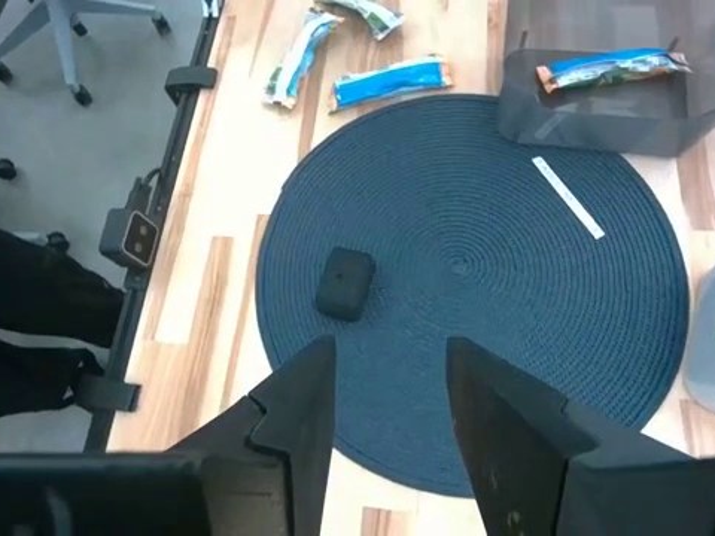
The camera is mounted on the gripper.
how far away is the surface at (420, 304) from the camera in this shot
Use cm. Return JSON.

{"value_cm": 43.4}

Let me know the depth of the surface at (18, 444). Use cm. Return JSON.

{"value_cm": 123.1}

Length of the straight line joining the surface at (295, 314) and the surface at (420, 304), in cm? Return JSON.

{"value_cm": 11.4}

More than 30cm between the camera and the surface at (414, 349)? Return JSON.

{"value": true}

